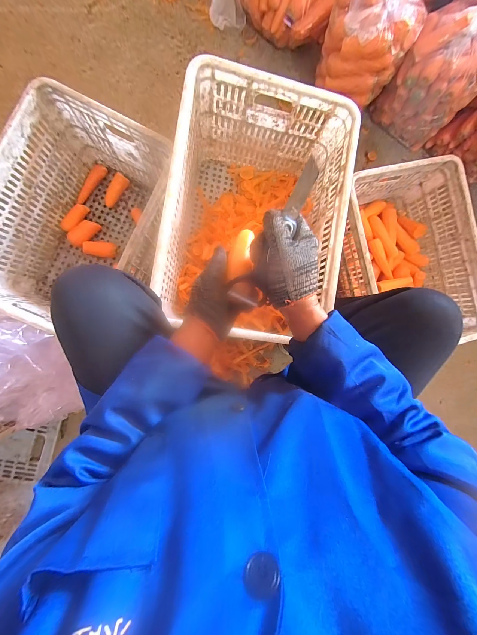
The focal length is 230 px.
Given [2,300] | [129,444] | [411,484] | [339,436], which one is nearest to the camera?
[411,484]

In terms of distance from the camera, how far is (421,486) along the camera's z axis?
163 millimetres

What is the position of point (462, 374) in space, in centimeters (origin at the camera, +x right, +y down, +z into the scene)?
(90.0, 23.0, 94.4)

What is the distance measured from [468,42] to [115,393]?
47.95 inches

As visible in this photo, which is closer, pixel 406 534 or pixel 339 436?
pixel 406 534

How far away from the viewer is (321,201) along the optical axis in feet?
2.25

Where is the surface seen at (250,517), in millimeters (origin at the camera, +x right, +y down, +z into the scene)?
(9, 144, 169)

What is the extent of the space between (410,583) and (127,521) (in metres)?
0.18

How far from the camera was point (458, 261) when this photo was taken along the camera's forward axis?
722mm

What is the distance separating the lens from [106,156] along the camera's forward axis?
73.2cm

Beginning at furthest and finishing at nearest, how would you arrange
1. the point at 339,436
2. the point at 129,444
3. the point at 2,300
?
the point at 2,300, the point at 129,444, the point at 339,436

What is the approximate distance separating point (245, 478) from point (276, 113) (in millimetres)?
811

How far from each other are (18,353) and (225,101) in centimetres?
79.1

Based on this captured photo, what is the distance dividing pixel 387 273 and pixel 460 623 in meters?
0.84

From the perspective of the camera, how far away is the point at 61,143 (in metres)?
0.64

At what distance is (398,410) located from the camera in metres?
0.29

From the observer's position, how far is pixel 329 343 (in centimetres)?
30.1

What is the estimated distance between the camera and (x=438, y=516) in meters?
0.14

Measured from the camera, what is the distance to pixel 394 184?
0.73 metres

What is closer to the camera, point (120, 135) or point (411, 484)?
point (411, 484)

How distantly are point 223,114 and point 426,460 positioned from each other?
0.85 m

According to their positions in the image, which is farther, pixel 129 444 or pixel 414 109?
pixel 414 109

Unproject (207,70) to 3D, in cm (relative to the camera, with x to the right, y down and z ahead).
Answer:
(-7.1, -57.2, 54.2)
